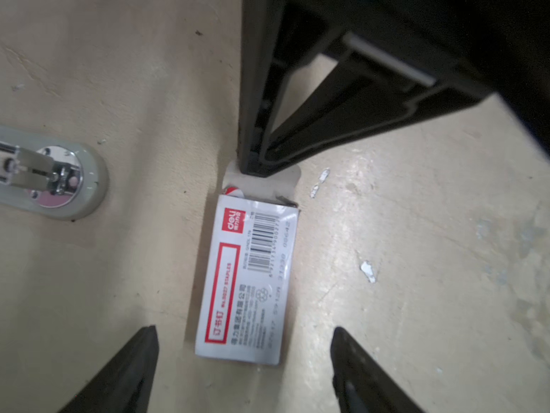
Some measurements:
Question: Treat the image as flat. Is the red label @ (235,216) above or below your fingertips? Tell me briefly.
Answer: The red label @ (235,216) appears above the fingertips in the image.

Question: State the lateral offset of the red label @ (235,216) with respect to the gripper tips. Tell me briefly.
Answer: I'd say 0.2 cm to the left.

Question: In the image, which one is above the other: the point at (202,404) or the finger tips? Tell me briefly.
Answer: The finger tips appear above the point at (202,404) in the image.

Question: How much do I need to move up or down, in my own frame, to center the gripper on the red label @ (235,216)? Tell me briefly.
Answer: Estimate: 3.3 cm up.

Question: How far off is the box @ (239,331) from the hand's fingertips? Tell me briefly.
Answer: 1.5 cm away.

